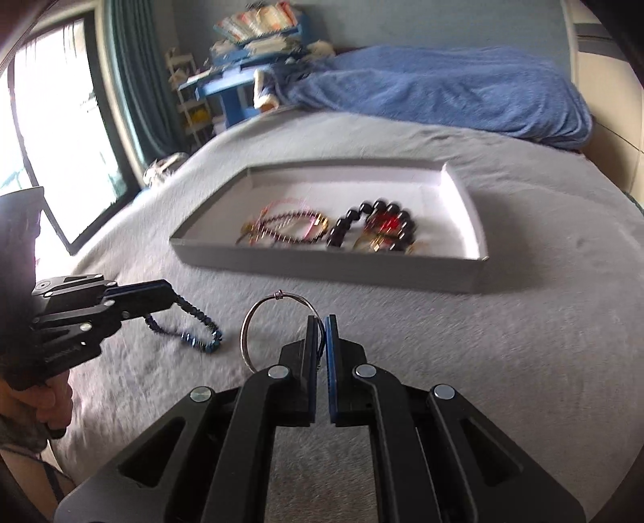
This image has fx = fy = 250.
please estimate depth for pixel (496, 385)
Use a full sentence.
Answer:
From where the picture was taken, pixel (496, 385) is about 11.4 centimeters away.
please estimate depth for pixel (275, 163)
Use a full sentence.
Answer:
From where the picture was taken, pixel (275, 163) is about 34.0 centimeters away.
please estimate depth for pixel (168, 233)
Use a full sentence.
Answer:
From where the picture was taken, pixel (168, 233) is about 31.2 centimeters away.
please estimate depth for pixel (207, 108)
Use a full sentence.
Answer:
From where the picture was taken, pixel (207, 108) is about 173.4 centimeters away.
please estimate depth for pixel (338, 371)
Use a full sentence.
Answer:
From where the picture was taken, pixel (338, 371) is about 8.1 centimeters away.
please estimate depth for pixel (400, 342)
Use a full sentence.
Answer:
From where the picture was taken, pixel (400, 342) is about 15.4 centimeters away.
